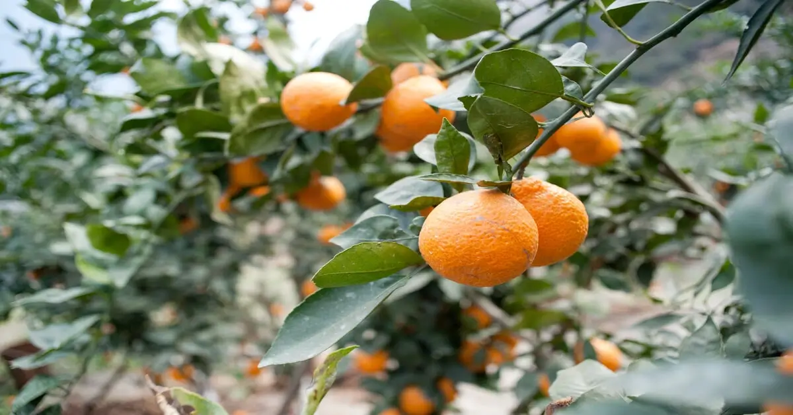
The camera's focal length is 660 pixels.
object width the ripe orange at [479, 238] = 6.2cm
